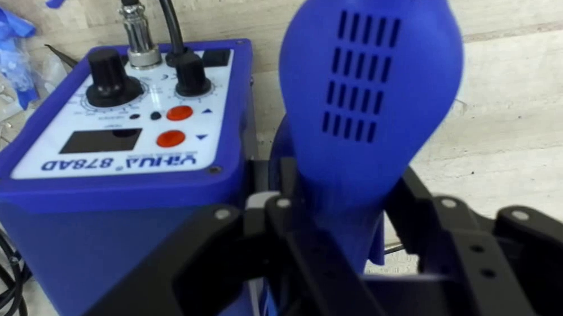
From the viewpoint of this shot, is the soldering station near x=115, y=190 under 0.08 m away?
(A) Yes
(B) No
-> (B) No
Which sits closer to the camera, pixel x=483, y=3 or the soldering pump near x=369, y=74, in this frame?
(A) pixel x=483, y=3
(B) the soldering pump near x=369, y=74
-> (B) the soldering pump near x=369, y=74
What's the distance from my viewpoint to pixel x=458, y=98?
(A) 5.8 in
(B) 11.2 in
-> (B) 11.2 in
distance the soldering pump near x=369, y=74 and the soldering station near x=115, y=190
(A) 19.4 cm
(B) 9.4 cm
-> (B) 9.4 cm
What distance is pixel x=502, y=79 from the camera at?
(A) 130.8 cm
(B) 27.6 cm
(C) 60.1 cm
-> (B) 27.6 cm
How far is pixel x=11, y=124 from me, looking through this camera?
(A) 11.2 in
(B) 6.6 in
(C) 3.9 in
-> (A) 11.2 in
